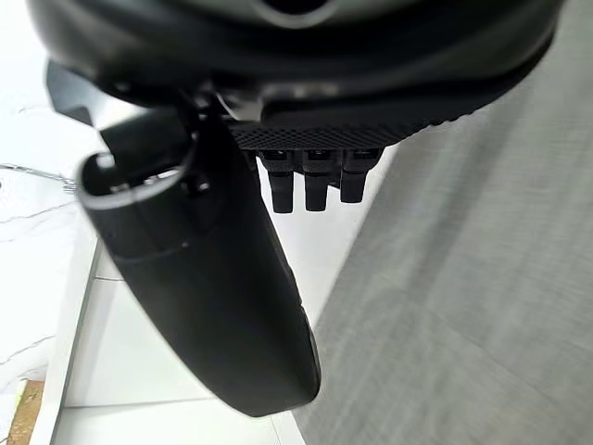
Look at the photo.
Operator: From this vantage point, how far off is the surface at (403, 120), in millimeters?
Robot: I'd say 62 mm.
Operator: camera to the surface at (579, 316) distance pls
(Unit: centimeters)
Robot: Maybe 45 cm.
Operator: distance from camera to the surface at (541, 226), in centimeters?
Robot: Around 52 cm.
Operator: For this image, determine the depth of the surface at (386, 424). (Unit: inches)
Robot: Depth: 28 in.
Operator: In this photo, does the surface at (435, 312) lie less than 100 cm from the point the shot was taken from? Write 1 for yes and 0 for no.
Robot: 1
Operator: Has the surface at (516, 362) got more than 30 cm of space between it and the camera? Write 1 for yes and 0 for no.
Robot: 1
